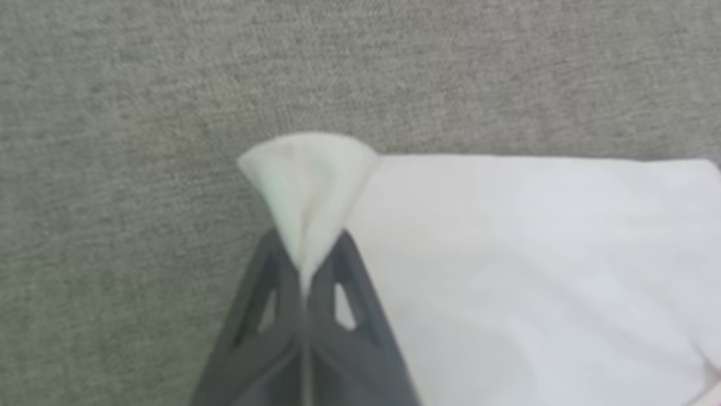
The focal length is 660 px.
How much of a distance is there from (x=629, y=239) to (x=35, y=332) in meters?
0.131

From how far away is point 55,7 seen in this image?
0.415 ft

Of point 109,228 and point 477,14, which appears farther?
point 477,14

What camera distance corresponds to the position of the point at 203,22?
0.136m

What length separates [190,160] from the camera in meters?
0.132

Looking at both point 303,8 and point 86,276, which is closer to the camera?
point 86,276

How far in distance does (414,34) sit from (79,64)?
73mm

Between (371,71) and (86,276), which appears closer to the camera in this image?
(86,276)

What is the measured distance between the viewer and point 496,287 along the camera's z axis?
147 mm

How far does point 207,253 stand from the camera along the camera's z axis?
13.0 cm

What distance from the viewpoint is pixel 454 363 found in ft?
0.466

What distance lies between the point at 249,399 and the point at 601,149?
0.123 m

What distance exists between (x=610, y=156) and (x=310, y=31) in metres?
0.080

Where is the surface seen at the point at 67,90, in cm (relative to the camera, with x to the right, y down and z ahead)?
(-5.7, -2.2, 12.5)

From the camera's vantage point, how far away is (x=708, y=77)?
18.1 cm

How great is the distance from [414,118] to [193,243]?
56mm

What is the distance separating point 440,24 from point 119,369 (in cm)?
10.2

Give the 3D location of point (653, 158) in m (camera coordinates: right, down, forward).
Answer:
(0.074, -0.011, 0.170)

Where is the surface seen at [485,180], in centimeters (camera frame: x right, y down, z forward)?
(2.8, -0.5, 15.1)

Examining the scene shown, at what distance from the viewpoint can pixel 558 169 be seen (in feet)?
0.516

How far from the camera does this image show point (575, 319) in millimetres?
152
